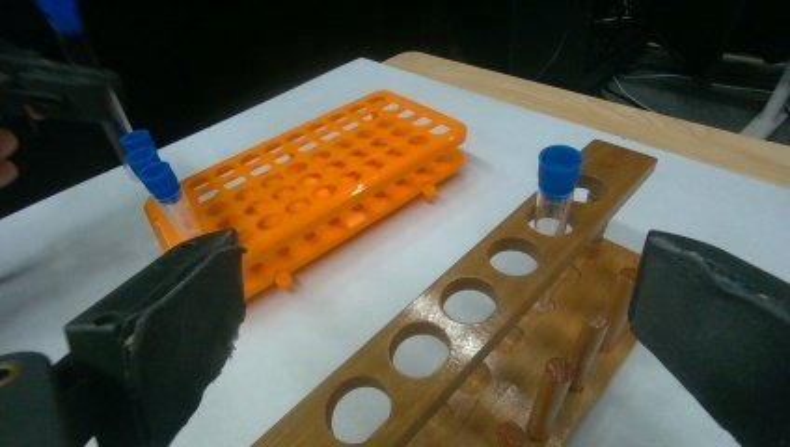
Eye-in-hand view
**How long is the bright blue cap at <561, 159> from one end to the other, in inches? Leave out the unit.**
0.8

**how wide would u say the bright blue cap at <561, 159> is
I need it in inches. Leave out the unit.**
0.6

**Given the orange rack at <317, 181> and the bright blue cap at <561, 159>, return the one closer to the camera.**
bright blue cap

**The orange rack at <317, 181> and the bright blue cap at <561, 159>: distance, in inches? Leave out the unit.**
7.8

